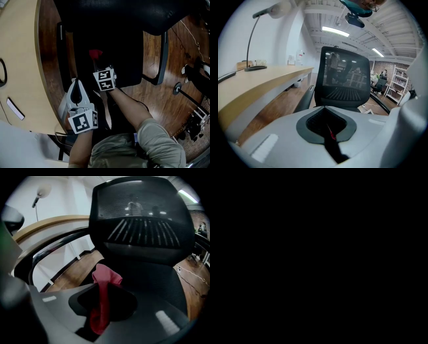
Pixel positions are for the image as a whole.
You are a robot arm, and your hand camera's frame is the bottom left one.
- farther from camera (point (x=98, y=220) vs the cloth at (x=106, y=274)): point (x=98, y=220)
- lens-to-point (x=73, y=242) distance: 1122 millimeters
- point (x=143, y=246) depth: 170 millimeters
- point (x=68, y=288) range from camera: 633 millimeters
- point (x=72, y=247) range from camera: 1127 millimeters
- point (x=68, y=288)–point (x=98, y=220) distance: 965 millimeters
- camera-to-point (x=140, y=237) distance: 160 millimeters
